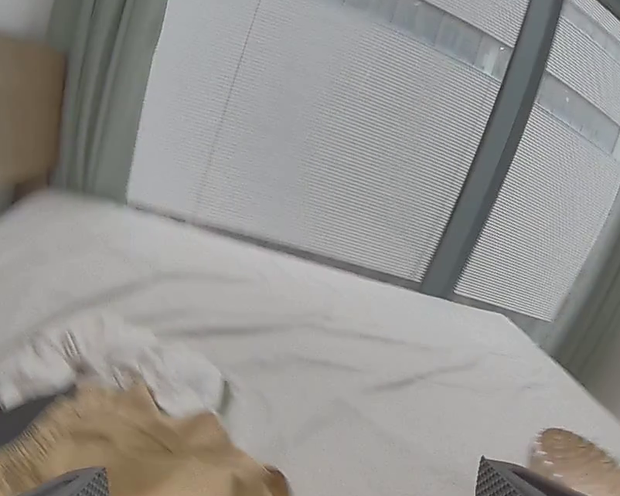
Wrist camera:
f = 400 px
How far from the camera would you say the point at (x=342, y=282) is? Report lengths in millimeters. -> About 1369 millimeters from the camera.
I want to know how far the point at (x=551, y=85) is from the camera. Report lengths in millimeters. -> It's about 1497 millimeters away.
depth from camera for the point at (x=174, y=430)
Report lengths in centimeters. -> It's roughly 34.7 centimeters from the lens.
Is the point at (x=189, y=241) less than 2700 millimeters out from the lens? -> Yes
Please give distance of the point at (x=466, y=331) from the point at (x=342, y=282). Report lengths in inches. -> The distance is about 18.6 inches.
